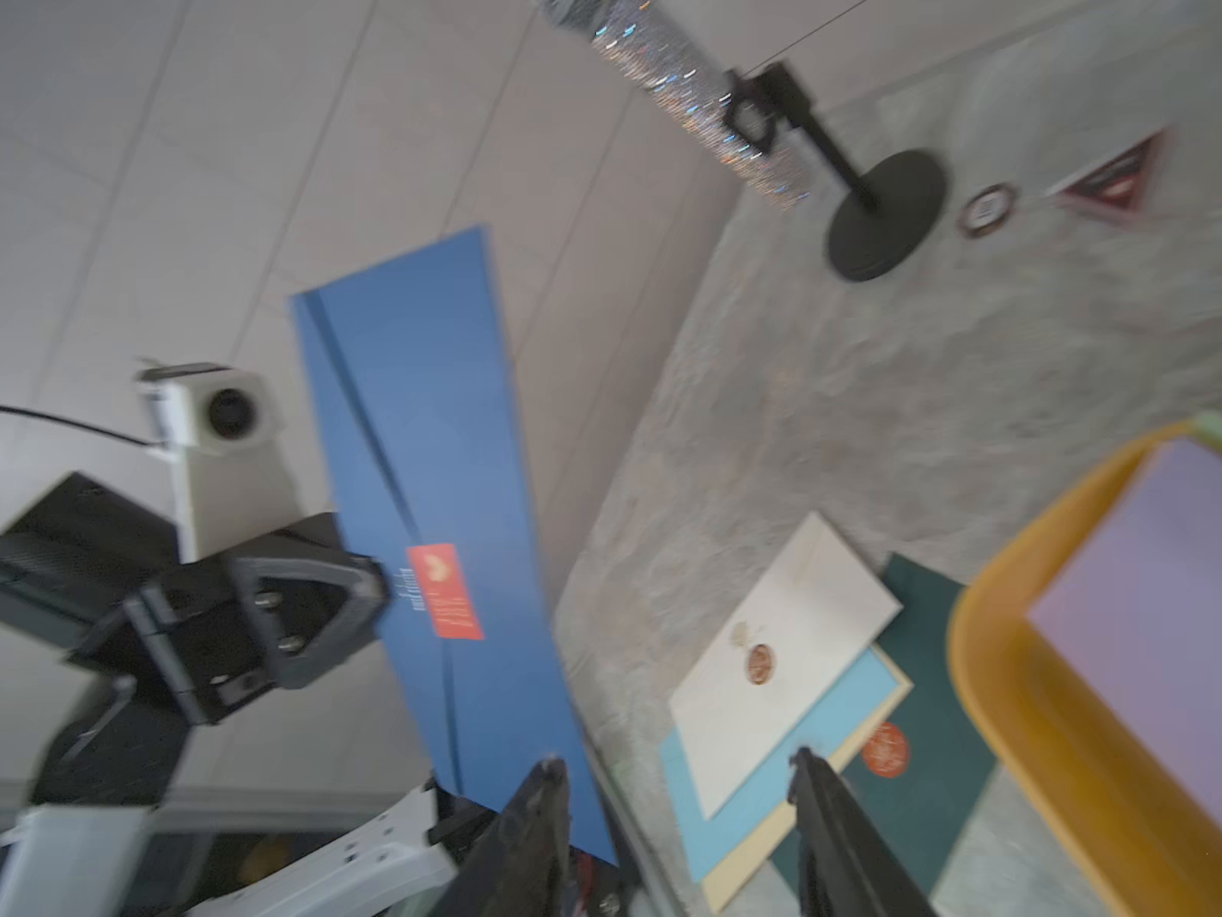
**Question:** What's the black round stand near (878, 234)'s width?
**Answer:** 7.4 centimetres

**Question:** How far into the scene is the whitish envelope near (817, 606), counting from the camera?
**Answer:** 40.5 centimetres

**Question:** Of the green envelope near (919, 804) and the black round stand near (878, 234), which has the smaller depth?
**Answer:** The green envelope

